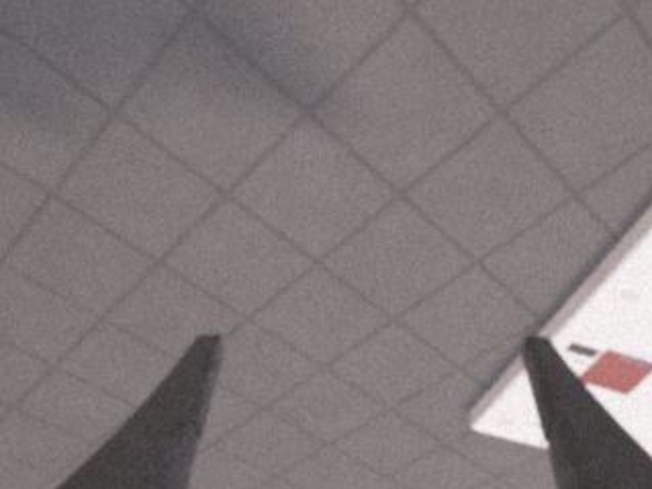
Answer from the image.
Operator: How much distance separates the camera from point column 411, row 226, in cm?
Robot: 24.2
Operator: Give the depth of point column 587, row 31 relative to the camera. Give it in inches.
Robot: 7.5
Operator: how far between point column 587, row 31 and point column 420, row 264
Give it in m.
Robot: 0.110
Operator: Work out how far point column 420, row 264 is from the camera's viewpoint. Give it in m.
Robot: 0.255
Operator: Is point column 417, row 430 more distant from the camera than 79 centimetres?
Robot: no
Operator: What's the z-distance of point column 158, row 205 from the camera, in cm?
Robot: 24.3
